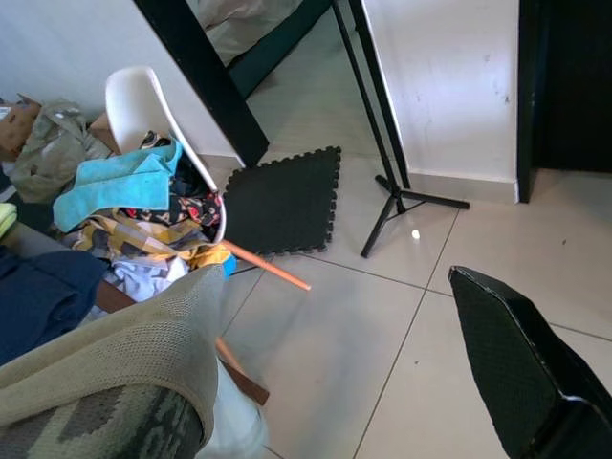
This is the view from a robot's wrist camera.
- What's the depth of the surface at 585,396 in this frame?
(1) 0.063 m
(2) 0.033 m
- 1
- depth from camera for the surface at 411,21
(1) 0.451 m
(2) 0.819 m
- 2
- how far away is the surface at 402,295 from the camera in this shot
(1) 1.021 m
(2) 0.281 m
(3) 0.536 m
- 1
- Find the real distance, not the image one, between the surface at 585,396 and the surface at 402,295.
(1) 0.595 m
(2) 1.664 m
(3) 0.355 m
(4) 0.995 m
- 4
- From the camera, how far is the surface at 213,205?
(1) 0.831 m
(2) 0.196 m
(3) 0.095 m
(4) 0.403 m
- 1
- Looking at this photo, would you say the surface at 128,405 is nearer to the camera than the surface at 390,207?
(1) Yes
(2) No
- 1
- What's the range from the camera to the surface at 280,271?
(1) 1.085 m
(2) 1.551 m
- 1
